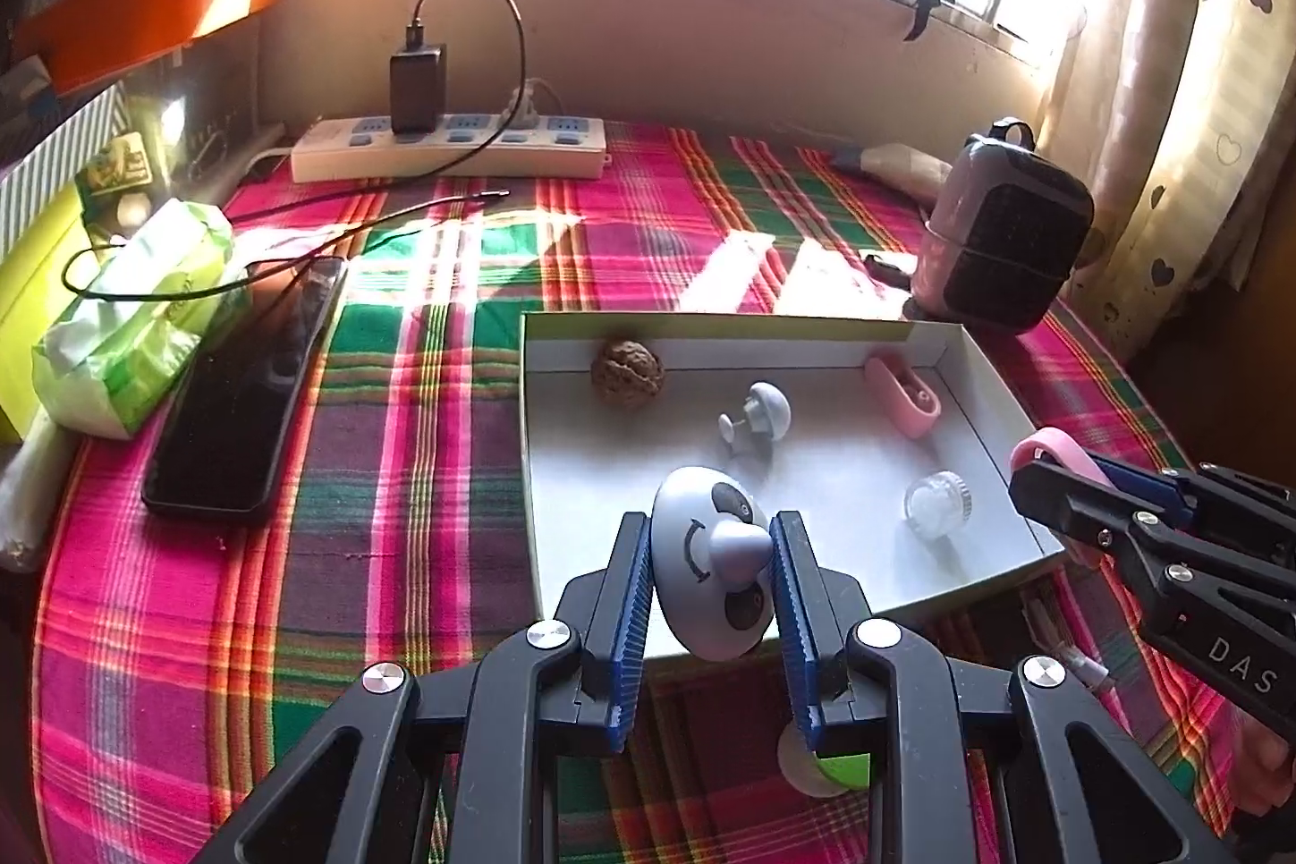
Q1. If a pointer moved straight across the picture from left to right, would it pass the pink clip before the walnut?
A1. No

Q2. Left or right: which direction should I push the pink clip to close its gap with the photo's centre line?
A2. Left

